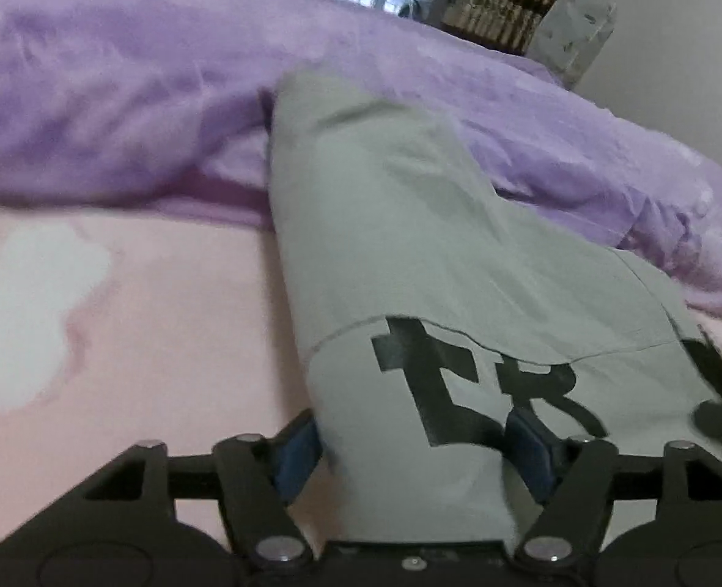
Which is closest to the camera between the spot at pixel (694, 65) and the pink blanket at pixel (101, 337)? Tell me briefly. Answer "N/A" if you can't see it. The nearer one is the pink blanket at pixel (101, 337).
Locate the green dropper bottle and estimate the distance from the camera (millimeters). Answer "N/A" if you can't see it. N/A
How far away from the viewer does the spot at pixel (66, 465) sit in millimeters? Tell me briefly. The depth is 123 millimeters.
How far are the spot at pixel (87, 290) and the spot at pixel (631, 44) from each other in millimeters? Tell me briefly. 2208 millimeters
